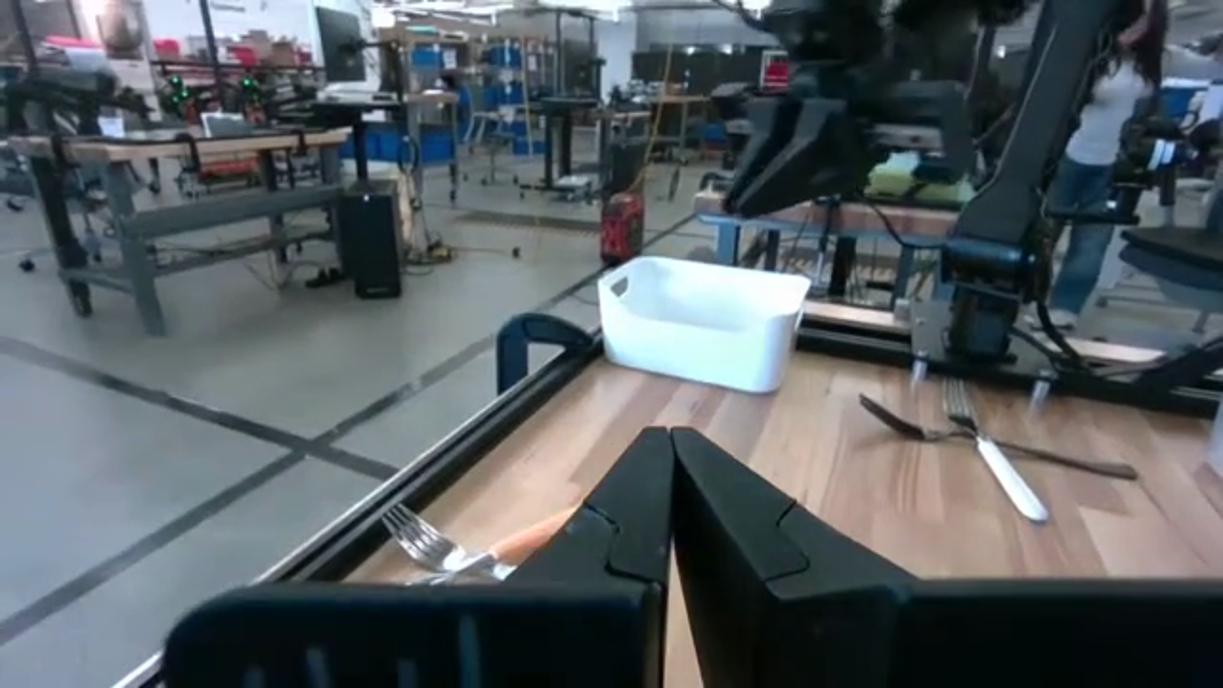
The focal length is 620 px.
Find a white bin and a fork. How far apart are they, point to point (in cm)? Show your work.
White bin: pixel (690, 343), depth ≈ 58.1 cm
Fork: pixel (958, 404), depth ≈ 57.2 cm
Difference across the image ≈ 25.5 cm
Depth difference = 58.1 - 57.2 = 0.9 cm
Total distance = √(difference across the image² + depth difference²) = √(25.5² + 0.9²) = 25.5 cm
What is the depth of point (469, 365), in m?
2.80
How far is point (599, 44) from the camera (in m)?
4.89
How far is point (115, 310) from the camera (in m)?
3.27
